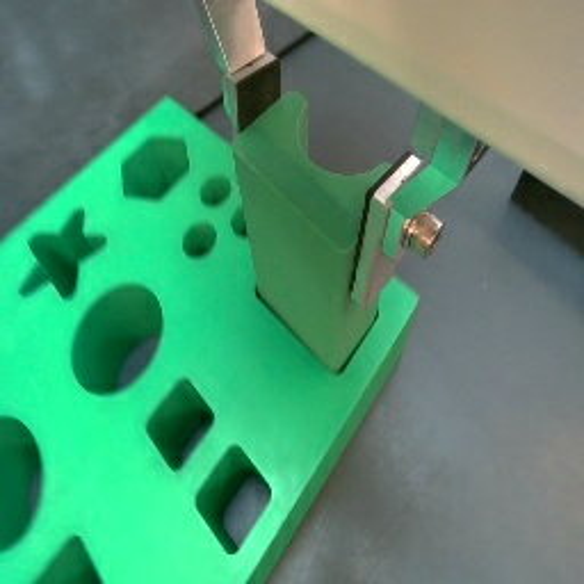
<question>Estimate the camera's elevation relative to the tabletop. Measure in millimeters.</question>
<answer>214 mm.</answer>
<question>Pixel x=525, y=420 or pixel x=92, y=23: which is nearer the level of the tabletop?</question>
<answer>Pixel x=525, y=420.</answer>
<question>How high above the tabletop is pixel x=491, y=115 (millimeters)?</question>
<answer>172 mm.</answer>
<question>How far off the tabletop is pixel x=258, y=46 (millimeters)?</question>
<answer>142 mm.</answer>
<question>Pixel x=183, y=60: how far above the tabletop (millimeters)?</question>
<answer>30 mm.</answer>
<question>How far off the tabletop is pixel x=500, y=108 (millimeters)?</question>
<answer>173 mm.</answer>
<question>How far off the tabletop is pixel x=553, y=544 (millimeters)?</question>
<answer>0 mm.</answer>
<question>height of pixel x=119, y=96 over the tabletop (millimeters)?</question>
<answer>32 mm.</answer>
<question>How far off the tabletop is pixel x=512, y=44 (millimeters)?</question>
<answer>180 mm.</answer>
